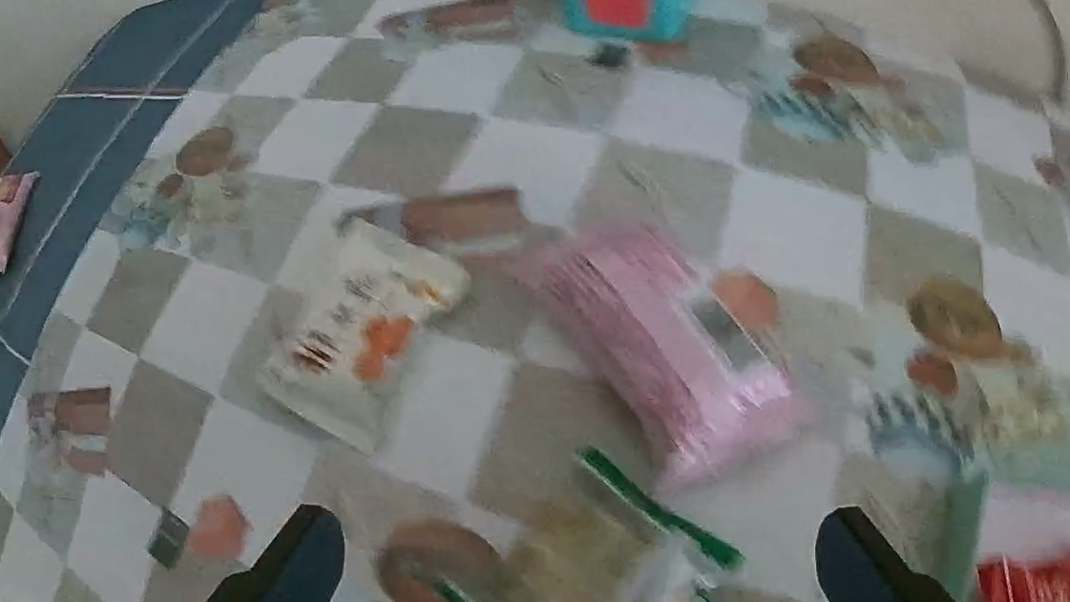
Give me the longest visible dimension of the pink ribbed packet located at <702, 386>. Give it in mm. about 100 millimeters
The pink ribbed packet located at <702, 386> is how far from the camera in mm? about 185 millimeters
For my lab report, what is the width of the pink ribbed packet located at <702, 386> in mm? about 48 millimeters
